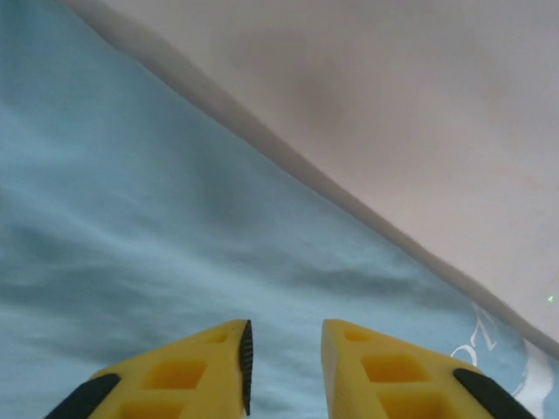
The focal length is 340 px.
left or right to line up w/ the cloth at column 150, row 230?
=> The lateral correction needed for the cloth is to the left.
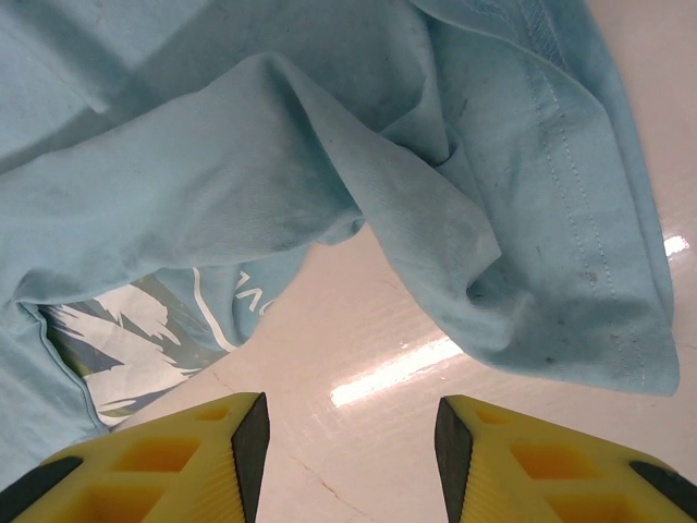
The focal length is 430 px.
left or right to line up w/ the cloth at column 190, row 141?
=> The lateral correction needed for the cloth is to the left.
